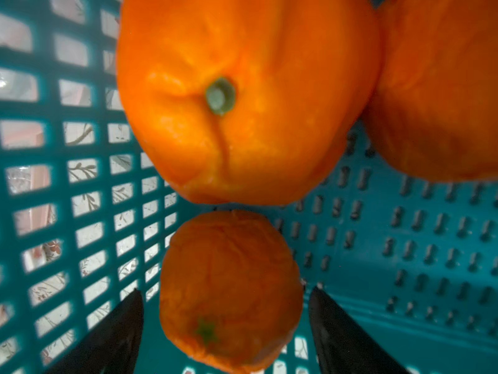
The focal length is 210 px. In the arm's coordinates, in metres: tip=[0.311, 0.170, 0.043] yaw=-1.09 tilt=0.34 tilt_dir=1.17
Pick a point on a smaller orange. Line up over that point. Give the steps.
Smaller orange: at (231, 291)
Going straight down, the gripper lands at: (231, 303)
Gap right in the image ≈ 0.004 m
Gap up in the image ≈ 0.016 m
Image right, in the arm's axes = (cos(yaw), sin(yaw)) = (cos(-1.09), sin(-1.09)) = (0.462, -0.887)
Image up, in the arm's axes = (-sin(yaw), cos(yaw)) = (0.887, 0.462)
Move = gap right × image right + gap up × image up = 0.004 × (0.462, -0.887) + 0.016 × (0.887, 0.462) = (0.016, 0.004) m
Target = tip + move = (0.311, 0.170) + (0.016, 0.004) = (0.327, 0.174) m
Distance to move = √(0.016² + 0.004²) = 0.016 m
Lined up before moving (within 0.02 m)? 0.016 < 0.02, so yes
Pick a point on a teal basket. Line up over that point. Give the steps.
Teal basket: at (68, 217)
Going straight down, the gripper lands at: (231, 303)
Gap right in the image ≈ -0.049 m
Gap up in the image ≈ 0.044 m
Image right, in the arm's axes = (cos(yaw), sin(yaw)) = (cos(-1.09), sin(-1.09)) = (0.462, -0.887)
Image up, in the arm's axes = (-sin(yaw), cos(yaw)) = (0.887, 0.462)
Move = gap right × image right + gap up × image up = -0.049 × (0.462, -0.887) + 0.044 × (0.887, 0.462) = (0.016, 0.064) m
Target = tip + move = (0.311, 0.170) + (0.016, 0.064) = (0.327, 0.234) m
Distance to move = √(0.016² + 0.064²) = 0.066 m
Lined up before moving (within 0.02 m)? 0.066 ≥ 0.02, so no
